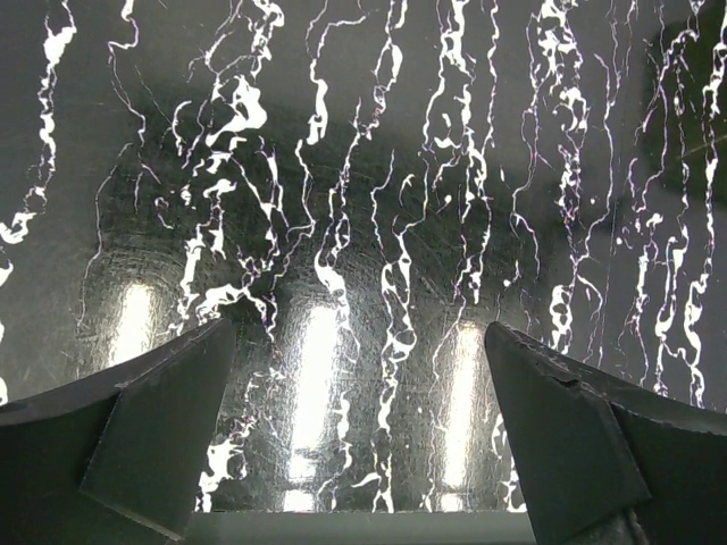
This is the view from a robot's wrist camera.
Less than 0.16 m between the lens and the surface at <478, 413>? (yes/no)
No
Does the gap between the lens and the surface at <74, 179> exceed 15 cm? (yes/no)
Yes
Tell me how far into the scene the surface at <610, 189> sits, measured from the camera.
0.427 m
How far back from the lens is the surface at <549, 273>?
0.401 m
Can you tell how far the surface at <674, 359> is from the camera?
0.444 m
